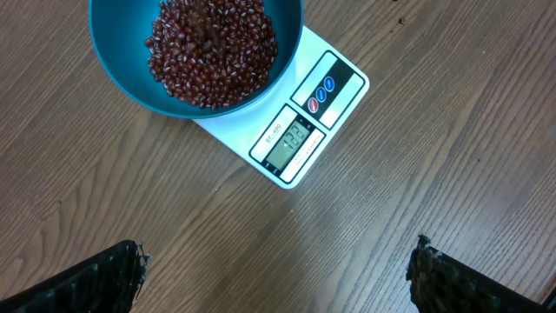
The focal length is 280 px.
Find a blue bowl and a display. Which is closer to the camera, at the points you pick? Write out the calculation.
Blue bowl: pixel (120, 17), depth ≈ 24.5 cm
Display: pixel (288, 144), depth ≈ 30.0 cm
Comparison: 24.5 < 30.0
Closer to the camera: blue bowl
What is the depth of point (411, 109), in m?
0.320
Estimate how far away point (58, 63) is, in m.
0.318
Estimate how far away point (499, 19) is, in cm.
32.5
